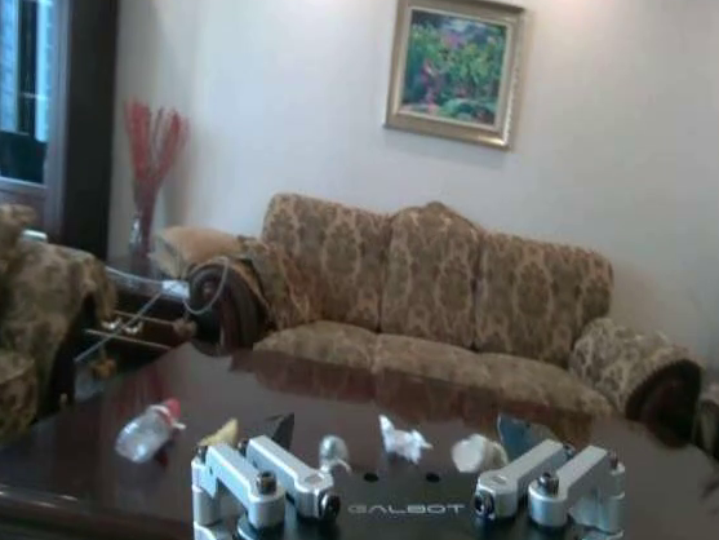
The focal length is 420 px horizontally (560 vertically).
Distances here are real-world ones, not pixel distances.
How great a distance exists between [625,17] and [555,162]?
769 mm

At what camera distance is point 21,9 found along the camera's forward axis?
248.8 centimetres

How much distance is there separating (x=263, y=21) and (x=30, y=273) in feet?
6.173

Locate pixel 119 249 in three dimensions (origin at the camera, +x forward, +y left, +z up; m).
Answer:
(2.924, 1.651, 0.103)

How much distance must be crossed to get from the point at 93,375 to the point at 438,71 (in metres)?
2.225

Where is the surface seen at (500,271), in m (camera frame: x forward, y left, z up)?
(2.386, -0.810, -0.007)

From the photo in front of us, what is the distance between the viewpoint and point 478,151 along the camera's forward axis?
268.2 centimetres

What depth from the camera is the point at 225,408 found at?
102.4 cm

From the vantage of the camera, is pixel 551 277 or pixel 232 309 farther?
pixel 551 277

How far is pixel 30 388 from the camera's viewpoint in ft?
4.149

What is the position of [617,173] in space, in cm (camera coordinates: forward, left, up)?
(260.4, -163.2, 45.6)

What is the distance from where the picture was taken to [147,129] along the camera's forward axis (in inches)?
105.31

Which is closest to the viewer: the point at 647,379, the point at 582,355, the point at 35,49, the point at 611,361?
the point at 647,379

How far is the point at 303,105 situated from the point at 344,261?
87.5 centimetres

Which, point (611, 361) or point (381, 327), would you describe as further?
point (381, 327)

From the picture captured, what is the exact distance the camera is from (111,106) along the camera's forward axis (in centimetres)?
284.0

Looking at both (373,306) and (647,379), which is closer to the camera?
(647,379)

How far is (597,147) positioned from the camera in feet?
8.564

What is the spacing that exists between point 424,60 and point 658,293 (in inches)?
73.50

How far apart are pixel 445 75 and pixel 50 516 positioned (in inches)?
101.05

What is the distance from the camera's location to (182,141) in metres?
2.832

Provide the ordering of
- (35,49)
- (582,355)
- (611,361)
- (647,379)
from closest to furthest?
(647,379)
(611,361)
(582,355)
(35,49)

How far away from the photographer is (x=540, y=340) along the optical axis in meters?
2.315
